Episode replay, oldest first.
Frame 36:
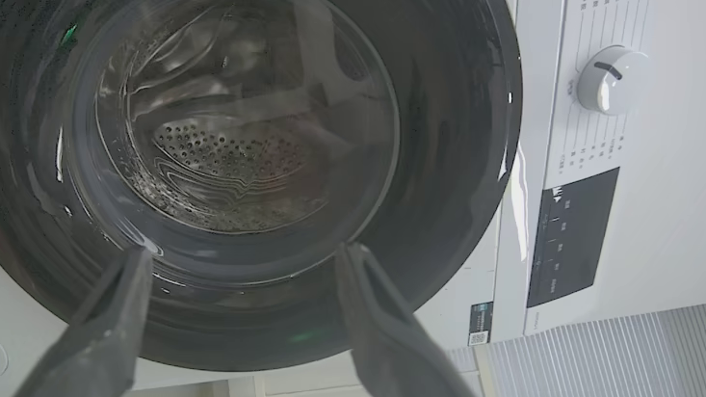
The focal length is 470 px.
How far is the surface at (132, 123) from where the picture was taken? 453 mm
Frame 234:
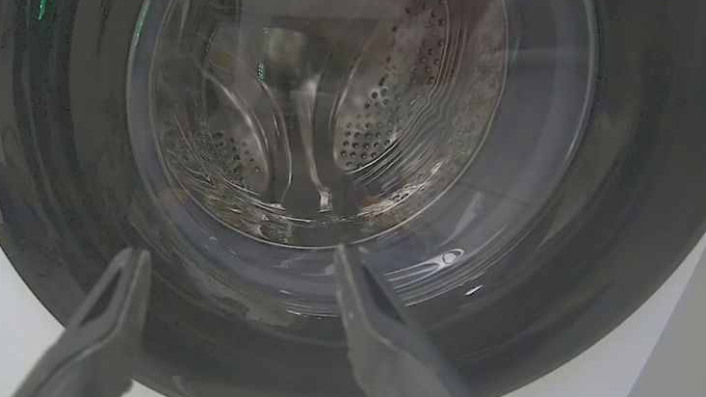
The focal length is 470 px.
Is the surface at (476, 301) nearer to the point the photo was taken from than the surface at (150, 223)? nope
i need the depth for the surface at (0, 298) 307 mm
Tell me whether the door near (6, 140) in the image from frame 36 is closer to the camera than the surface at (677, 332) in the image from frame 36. yep
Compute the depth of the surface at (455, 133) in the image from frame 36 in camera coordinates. 430 mm
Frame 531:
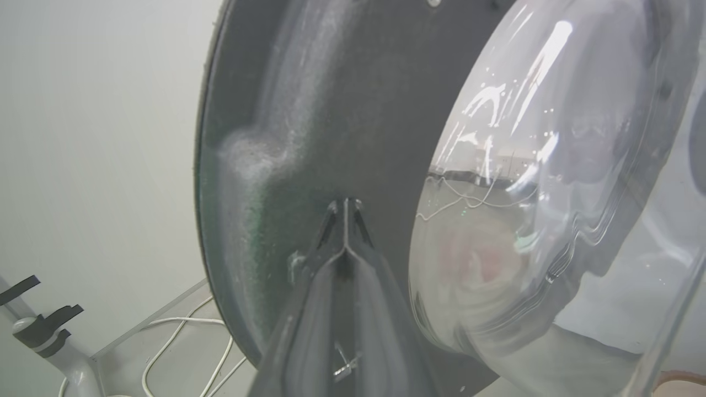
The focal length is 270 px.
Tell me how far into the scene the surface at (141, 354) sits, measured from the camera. 725 mm
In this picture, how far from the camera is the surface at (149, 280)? 758 mm
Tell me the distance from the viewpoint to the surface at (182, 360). 688 mm
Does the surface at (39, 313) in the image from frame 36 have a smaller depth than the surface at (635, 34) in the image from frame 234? nope
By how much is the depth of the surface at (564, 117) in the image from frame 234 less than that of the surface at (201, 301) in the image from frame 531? 499 mm
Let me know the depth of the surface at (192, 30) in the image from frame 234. 300 mm
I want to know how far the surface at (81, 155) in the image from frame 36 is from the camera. 430 mm
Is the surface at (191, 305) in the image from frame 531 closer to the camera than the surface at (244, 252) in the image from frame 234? nope
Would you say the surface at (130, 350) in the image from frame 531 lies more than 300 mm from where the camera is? yep
